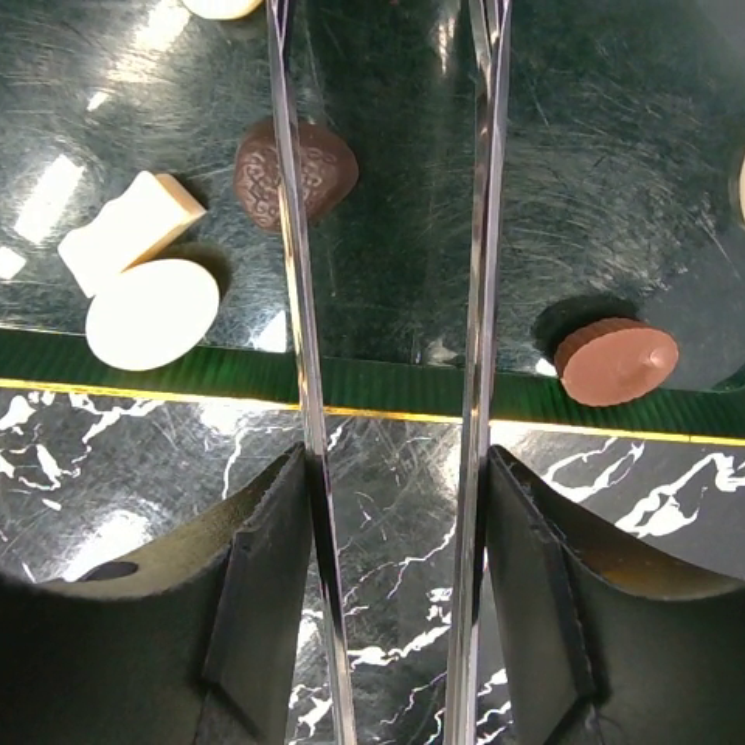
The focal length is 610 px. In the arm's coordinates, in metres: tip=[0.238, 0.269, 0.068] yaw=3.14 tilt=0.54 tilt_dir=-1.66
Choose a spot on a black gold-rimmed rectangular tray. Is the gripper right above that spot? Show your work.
Black gold-rimmed rectangular tray: at (36, 104)
Spot straight below the gripper: (390, 404)
Error right in the picture ≈ -0.094 m
Error up in the picture ≈ 0.085 m
Picture right, in the arm's axes = (cos(yaw), sin(yaw)) = (cos(3.14), sin(3.14)) = (-1.000, 0.002)
Picture up, in the arm's axes = (-sin(yaw), cos(yaw)) = (-0.002, -1.000)
Move = error right × picture right + error up × picture up = -0.094 × (-1.000, 0.002) + 0.085 × (-0.002, -1.000) = (0.094, -0.085) m
Goal = tip + move = (0.238, 0.269) + (0.094, -0.085) = (0.332, 0.184) m
Distance to move = √(0.094² + (-0.085)²) = 0.127 m
Lined up (within 0.02 m)? 0.127 ≥ 0.02, so no
